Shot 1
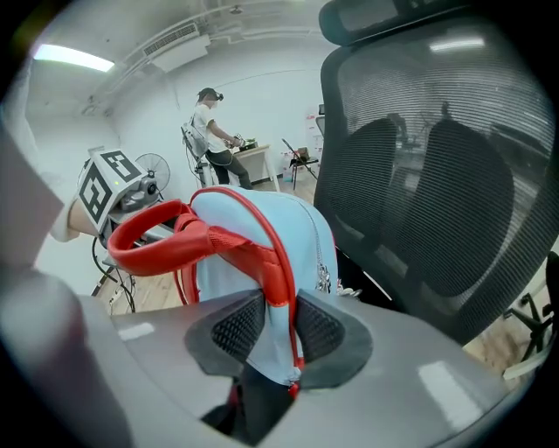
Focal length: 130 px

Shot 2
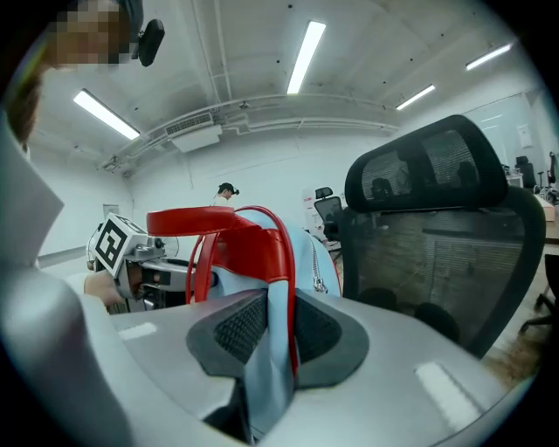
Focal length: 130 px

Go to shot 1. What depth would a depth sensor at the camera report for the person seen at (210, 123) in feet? 3.5ft
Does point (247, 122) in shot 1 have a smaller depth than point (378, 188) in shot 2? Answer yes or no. no
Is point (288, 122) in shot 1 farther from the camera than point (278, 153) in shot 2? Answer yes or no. no
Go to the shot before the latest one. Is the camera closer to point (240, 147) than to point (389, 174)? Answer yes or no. no
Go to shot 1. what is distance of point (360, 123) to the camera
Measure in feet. 0.6ft
